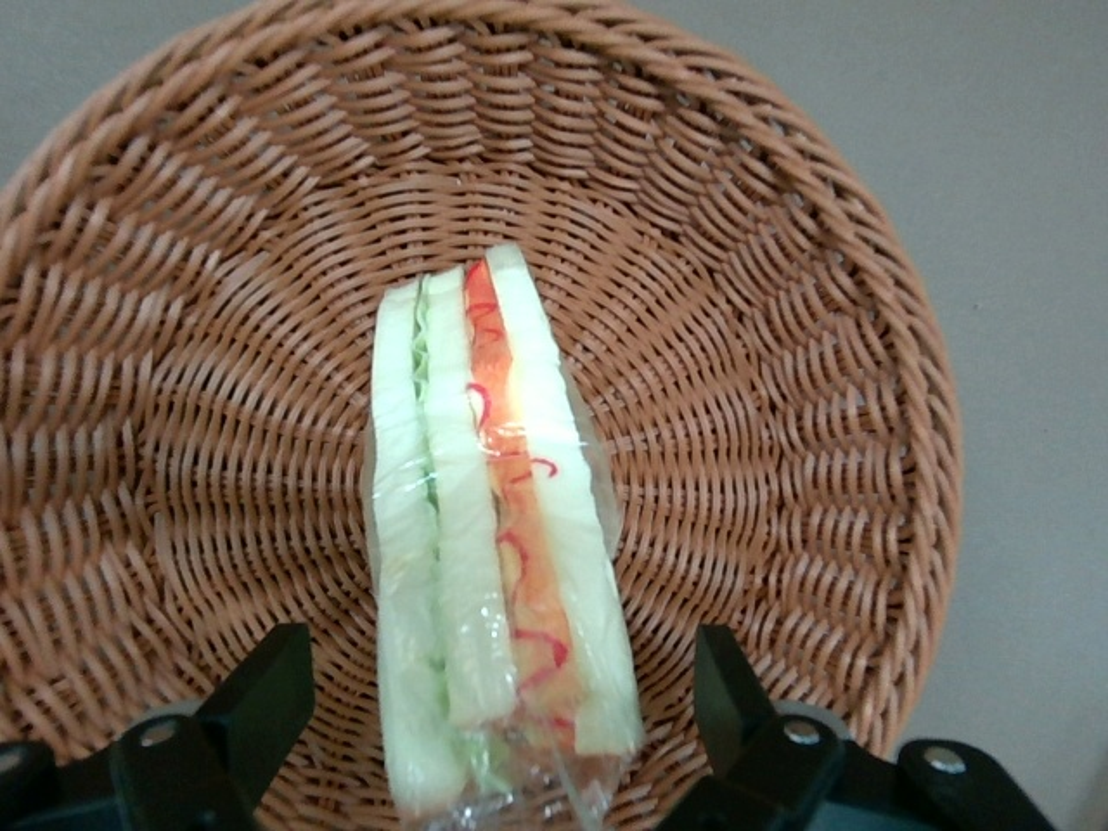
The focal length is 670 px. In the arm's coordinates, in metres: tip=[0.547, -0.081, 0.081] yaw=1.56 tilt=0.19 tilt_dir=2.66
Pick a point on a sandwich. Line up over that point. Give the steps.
Sandwich: pixel (494, 554)
Spot straight below the gripper: (508, 639)
Offset right in the picture ≈ -0.003 m
Offset up in the picture ≈ 0.026 m
Picture right, in the arm's axes = (cos(yaw), sin(yaw)) = (cos(1.56), sin(1.56)) = (0.011, 1.000)
Picture up, in the arm's axes = (-sin(yaw), cos(yaw)) = (-1.000, 0.011)
Move = offset right · picture right + offset up · picture up = -0.003 · (0.011, 1.000) + 0.026 · (-1.000, 0.011) = (-0.026, -0.003) m
Target = tip + move = (0.547, -0.081) + (-0.026, -0.003) = (0.521, -0.084) m
Distance to move = √((-0.026)² + (-0.003)²) = 0.026 m
Lined up already (within 0.02 m)? 0.026 ≥ 0.02, so no
